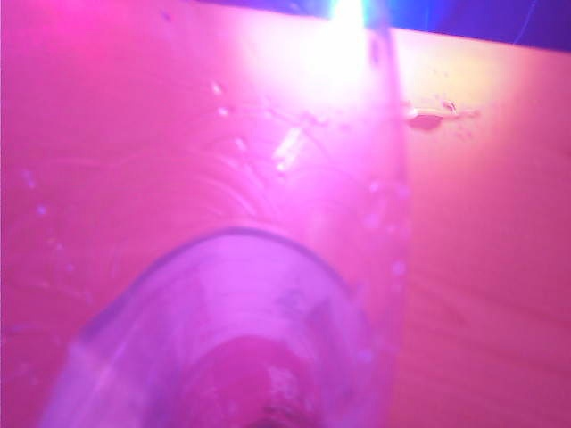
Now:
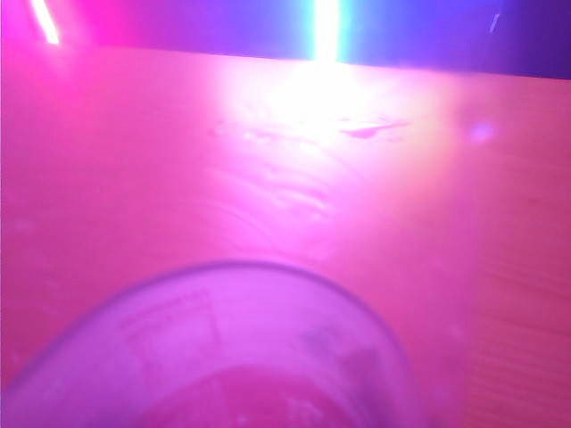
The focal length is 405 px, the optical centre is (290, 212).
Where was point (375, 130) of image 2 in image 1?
[438, 122]
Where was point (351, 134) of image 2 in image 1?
[409, 125]
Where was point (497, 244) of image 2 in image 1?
out of view
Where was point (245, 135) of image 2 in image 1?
[293, 120]
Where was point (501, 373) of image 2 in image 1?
out of view
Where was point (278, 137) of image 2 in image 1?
[330, 125]
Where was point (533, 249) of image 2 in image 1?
out of view
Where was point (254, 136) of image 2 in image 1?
[303, 122]
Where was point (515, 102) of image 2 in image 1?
out of view
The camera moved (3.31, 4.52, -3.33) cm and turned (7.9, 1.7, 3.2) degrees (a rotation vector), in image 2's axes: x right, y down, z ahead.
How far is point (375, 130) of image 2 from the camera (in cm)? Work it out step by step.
In image 1: (438, 122)
Lens distortion: small
Without the rotation = (438, 122) rotated by (-7.9, -1.7, -3.2) degrees = (418, 172)
Disparity in x = 418 - 375 = 43 px
Pixels from centre = 418 - 290 = 128 px
Depth = (focal length · move right - pixels from centre · move ahead) / disparity = (405 · 3.31 - 128 · (-3.33)) / 43 = (1340.55 - (-426.24)) / 43 = 1766.79 / 43 = 41.1 cm
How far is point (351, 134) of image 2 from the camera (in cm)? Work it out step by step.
In image 1: (409, 125)
Lens distortion: small
Without the rotation = (409, 125) rotated by (-7.9, -1.7, -3.2) degrees = (390, 177)
Disparity in y = 177 - 134 = 43 px
Pixels from centre = 177 - 212 = -35 px
Depth = (focal length · move down - pixels from centre · move ahead) / disparity = (405 · 4.52 - (-35) · (-3.33)) / 43 = (1830.6 - 116.55) / 43 = 1714.05 / 43 = 39.9 cm
